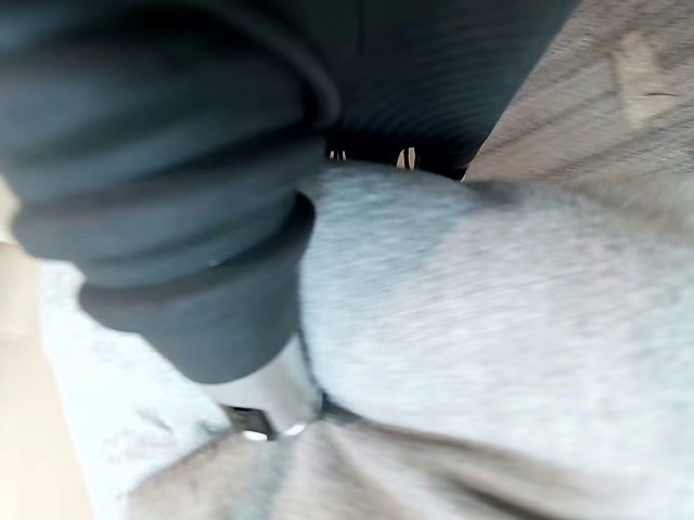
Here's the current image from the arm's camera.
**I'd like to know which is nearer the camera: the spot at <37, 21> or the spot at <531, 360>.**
spot at <37, 21>

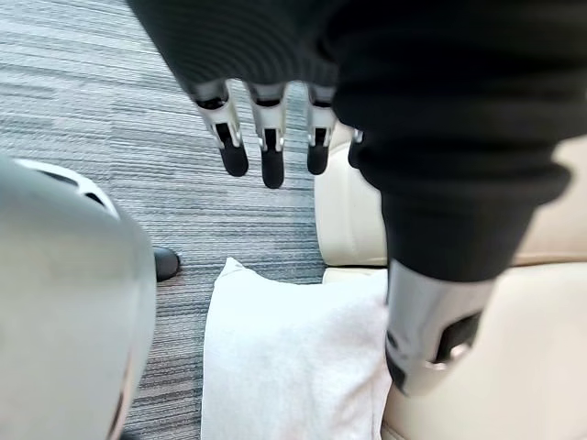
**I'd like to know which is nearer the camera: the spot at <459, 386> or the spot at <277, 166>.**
spot at <277, 166>

